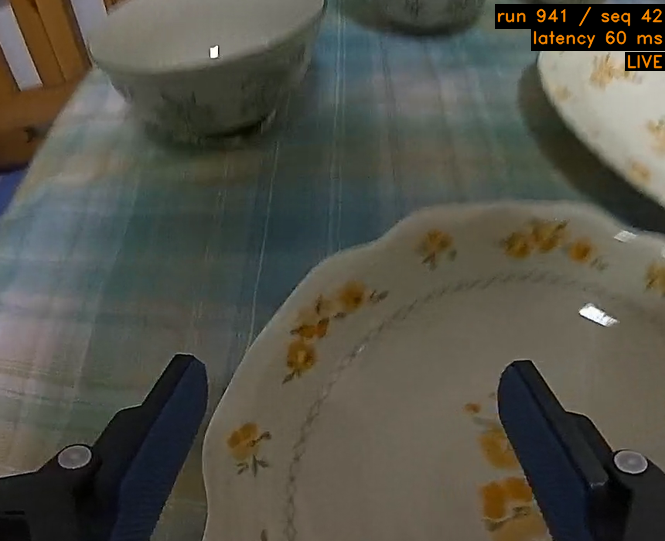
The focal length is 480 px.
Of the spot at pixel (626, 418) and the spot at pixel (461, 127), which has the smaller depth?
The spot at pixel (626, 418) and the spot at pixel (461, 127) differ in depth, and the closer of them is the spot at pixel (626, 418).
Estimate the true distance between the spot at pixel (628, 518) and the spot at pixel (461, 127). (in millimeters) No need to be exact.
From the spot at pixel (628, 518) to the spot at pixel (461, 127) it is 233 millimetres.
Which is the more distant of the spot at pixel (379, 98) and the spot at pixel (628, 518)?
Of the spot at pixel (379, 98) and the spot at pixel (628, 518), the one farther from the camera is the spot at pixel (379, 98).
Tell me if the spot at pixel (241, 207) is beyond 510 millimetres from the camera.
no
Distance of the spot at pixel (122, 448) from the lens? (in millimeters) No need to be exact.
Looking through the camera, the spot at pixel (122, 448) is about 77 millimetres away.
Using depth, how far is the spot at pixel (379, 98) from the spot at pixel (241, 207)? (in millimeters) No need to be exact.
The straight-line distance between the spot at pixel (379, 98) and the spot at pixel (241, 207) is 112 millimetres.
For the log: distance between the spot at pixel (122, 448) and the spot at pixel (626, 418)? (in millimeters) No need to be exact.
The Euclidean distance from the spot at pixel (122, 448) to the spot at pixel (626, 418) measures 165 millimetres.
